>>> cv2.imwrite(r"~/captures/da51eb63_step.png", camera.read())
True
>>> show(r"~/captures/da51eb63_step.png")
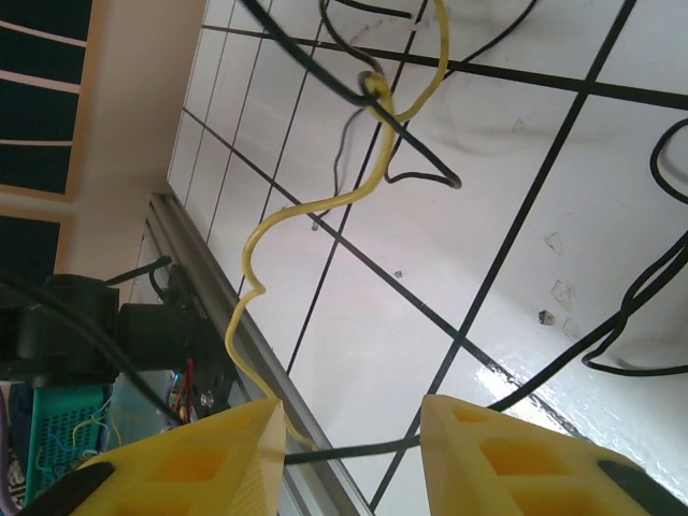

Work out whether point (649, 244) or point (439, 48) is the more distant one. point (439, 48)
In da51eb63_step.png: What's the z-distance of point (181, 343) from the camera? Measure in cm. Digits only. 38.2
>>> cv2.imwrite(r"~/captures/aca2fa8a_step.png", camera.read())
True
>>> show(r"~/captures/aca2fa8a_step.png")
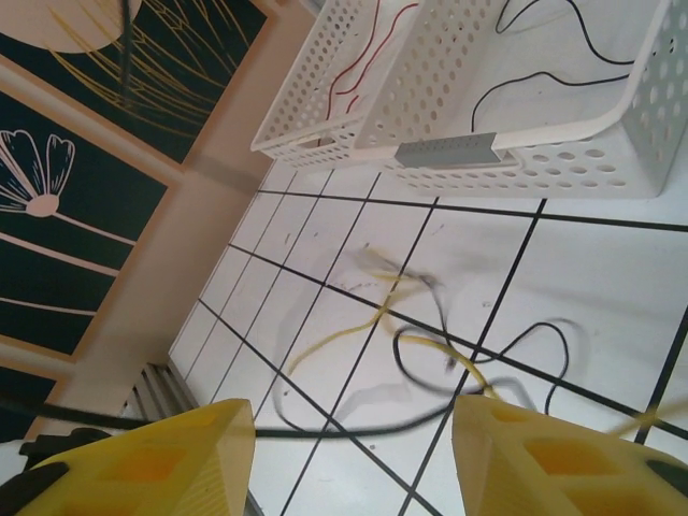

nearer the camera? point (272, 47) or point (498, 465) point (498, 465)
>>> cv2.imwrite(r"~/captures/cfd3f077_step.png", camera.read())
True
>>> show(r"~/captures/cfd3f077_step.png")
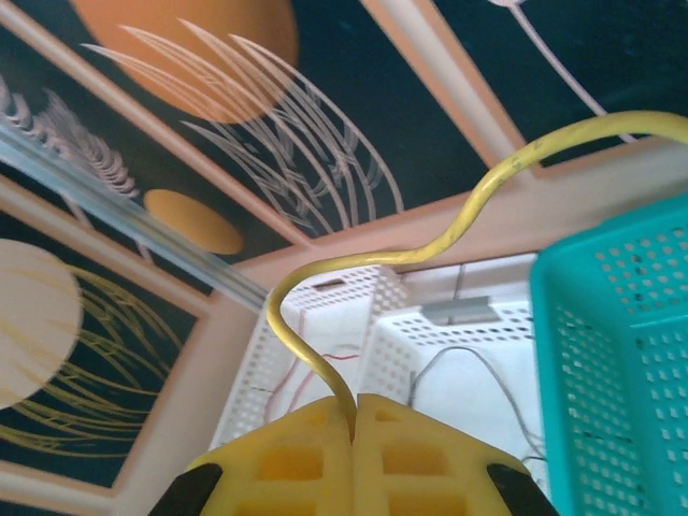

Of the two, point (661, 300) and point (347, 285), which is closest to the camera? point (661, 300)
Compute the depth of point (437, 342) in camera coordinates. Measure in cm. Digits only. 49.2
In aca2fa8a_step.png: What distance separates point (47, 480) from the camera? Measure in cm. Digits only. 6.1
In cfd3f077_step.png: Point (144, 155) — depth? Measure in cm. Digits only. 59.2
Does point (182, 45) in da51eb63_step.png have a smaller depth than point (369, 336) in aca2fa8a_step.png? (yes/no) No
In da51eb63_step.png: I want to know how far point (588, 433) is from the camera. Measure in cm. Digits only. 12.9
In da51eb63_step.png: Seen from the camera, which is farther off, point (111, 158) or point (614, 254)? point (111, 158)
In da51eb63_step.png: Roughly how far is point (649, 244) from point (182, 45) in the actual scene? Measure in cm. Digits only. 61.8
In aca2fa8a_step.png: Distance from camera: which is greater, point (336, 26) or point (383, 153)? point (336, 26)
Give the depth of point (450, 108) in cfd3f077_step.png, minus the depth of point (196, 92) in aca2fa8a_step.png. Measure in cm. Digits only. -33.0
